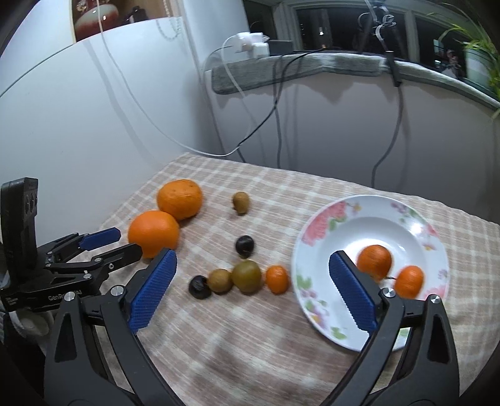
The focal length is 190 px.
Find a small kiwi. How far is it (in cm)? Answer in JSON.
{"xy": [240, 198], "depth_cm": 26.8}
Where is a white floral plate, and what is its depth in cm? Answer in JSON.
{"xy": [353, 223], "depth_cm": 20.3}
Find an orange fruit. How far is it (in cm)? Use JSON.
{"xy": [153, 230], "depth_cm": 21.8}
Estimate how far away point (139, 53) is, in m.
0.29
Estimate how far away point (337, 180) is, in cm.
29.6
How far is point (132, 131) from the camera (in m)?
0.36
